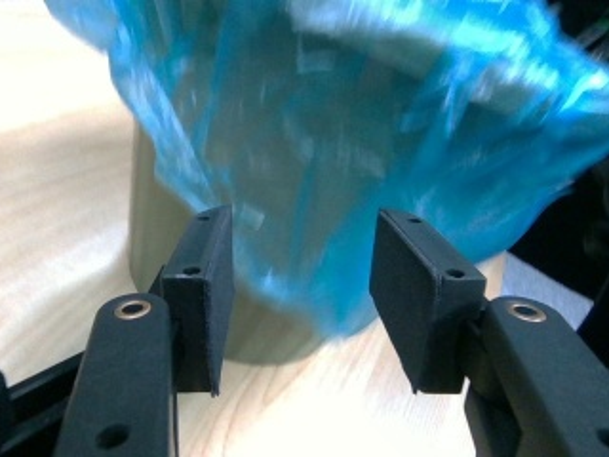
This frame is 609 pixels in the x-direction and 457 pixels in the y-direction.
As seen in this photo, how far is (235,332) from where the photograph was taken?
218mm

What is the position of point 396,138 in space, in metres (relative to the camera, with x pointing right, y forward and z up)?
(0.028, 0.128, 0.027)

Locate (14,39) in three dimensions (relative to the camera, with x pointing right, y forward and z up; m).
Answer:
(-0.283, 0.377, 0.185)

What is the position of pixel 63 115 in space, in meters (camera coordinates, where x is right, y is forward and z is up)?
(-0.202, 0.329, 0.095)

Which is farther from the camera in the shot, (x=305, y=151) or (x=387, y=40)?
(x=305, y=151)

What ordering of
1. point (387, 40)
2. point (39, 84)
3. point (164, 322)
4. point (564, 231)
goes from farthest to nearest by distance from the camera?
point (564, 231)
point (39, 84)
point (387, 40)
point (164, 322)

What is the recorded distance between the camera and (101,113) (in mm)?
351

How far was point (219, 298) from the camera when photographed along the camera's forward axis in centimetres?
8.2

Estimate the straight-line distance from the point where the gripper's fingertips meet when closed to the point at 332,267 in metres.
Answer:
0.050

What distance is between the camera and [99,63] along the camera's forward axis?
405 millimetres

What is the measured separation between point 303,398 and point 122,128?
0.874 feet

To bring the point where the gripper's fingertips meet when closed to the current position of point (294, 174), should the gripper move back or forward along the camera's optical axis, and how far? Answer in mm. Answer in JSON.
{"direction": "forward", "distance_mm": 32}

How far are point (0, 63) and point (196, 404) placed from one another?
0.346m

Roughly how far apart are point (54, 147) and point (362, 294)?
26.4 cm

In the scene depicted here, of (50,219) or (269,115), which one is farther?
(50,219)

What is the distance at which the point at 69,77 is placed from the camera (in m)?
0.369

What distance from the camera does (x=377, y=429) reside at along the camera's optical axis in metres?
0.249

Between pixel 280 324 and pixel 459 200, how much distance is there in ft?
0.367

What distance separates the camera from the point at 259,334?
21.8cm

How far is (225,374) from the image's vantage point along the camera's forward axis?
23.1 centimetres

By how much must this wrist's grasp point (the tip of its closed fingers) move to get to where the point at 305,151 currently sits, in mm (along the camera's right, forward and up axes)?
(1, 26, 33)

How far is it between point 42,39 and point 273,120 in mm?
398

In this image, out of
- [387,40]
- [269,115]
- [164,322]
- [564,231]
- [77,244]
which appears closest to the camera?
[164,322]

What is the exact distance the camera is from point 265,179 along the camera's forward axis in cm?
15.2

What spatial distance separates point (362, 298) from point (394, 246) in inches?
3.16

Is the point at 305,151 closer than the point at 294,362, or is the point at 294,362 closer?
the point at 305,151

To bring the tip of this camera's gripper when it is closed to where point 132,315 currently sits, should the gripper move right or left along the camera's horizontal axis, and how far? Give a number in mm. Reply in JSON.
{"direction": "left", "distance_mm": 28}
